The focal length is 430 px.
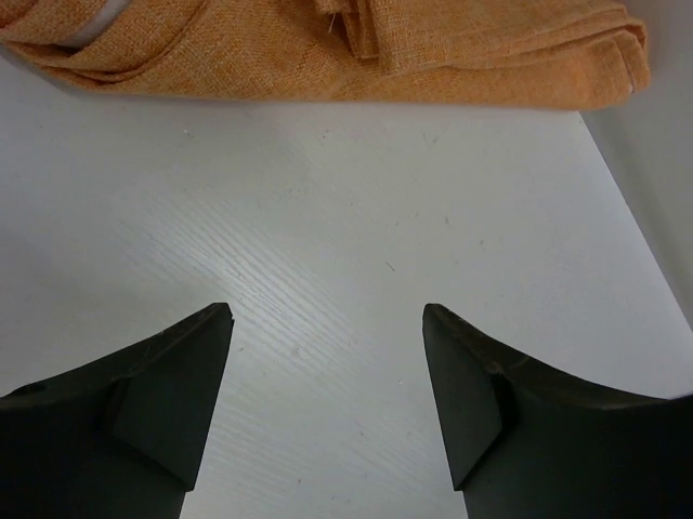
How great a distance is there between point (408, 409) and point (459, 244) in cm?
12.7

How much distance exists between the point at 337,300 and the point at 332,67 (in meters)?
0.131

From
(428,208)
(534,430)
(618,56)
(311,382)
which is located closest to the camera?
(534,430)

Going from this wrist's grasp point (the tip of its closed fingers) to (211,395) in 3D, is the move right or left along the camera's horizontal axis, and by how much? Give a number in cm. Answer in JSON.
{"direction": "left", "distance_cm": 3.6}

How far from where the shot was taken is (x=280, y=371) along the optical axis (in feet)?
0.783

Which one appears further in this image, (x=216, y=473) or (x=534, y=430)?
(x=216, y=473)

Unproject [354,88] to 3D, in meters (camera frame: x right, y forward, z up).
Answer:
(0.003, 0.237, 0.100)

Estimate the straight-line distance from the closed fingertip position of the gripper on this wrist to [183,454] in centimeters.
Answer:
6.5

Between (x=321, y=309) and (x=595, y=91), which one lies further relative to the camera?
(x=595, y=91)

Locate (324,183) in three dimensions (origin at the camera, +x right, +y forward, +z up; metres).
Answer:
(-0.015, 0.253, 0.049)

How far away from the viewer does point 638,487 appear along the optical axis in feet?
0.160

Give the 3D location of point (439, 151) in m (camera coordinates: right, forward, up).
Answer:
(0.065, 0.308, 0.083)

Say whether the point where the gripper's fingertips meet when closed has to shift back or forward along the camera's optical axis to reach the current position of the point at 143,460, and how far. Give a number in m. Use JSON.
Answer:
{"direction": "back", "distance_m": 0.065}

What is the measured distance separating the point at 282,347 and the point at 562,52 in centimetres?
28.1

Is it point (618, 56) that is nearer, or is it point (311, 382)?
point (311, 382)

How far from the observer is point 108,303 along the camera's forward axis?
0.190 meters

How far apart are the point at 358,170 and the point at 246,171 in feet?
0.246

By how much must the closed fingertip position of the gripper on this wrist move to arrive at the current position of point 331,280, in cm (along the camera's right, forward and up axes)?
(-0.5, 10.8, 0.7)

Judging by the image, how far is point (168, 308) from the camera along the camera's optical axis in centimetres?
20.5

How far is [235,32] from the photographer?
0.618ft

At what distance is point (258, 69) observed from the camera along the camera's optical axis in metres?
0.199

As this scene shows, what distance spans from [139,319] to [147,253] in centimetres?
3.1

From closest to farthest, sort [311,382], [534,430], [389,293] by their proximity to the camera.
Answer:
1. [534,430]
2. [311,382]
3. [389,293]

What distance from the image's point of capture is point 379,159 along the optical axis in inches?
10.91

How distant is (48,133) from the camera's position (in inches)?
6.94

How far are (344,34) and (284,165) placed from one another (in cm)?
7.8

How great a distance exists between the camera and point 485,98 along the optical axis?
30.9cm
